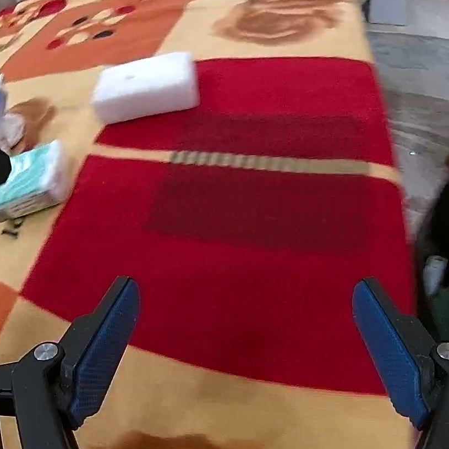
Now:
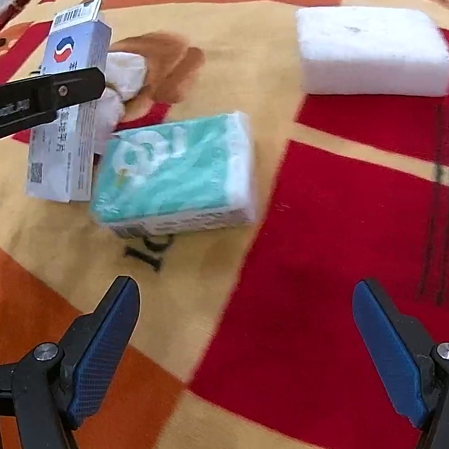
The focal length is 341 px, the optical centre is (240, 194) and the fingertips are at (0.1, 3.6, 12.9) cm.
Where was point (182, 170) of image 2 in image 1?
[24, 177]
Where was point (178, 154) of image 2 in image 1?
[24, 169]
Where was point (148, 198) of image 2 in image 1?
[6, 193]
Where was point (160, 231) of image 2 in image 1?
[15, 213]
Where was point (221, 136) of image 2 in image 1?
[44, 156]
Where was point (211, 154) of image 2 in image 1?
[38, 167]
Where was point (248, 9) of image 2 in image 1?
[91, 73]
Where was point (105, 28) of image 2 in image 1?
[5, 95]
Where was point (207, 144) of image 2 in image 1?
[38, 161]
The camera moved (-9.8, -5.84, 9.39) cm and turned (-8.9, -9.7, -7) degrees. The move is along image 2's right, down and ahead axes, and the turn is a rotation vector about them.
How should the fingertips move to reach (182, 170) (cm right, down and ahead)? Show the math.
Match in image 1: (24, 177)
Lens distortion: too large to triangulate
Estimated depth ≈ 15.3 cm
Right of the camera = (x − centre x) × depth / focal length = (182 − 240) × 15.3 / 341 = -2.6 cm
Down from the camera = (y − centre y) × depth / focal length = (170 − 194) × 15.3 / 341 = -1.1 cm
Offset = (right, down, depth) − fingertips = (-2.6, -1.1, 15.3) − (0.1, 3.6, 12.9) = (-2.7, -4.7, 2.4) cm
Between the fingers? no
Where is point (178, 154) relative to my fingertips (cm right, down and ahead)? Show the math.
Match in image 1: (24, 169)
Lens distortion: too large to triangulate
Estimated depth ≈ 15.9 cm
Right of the camera = (x − centre x) × depth / focal length = (178 − 240) × 15.9 / 341 = -2.9 cm
Down from the camera = (y − centre y) × depth / focal length = (154 − 194) × 15.9 / 341 = -1.9 cm
Offset = (right, down, depth) − fingertips = (-2.9, -1.9, 15.9) − (0.1, 3.6, 12.9) = (-3.0, -5.5, 3.0) cm
Between the fingers? no
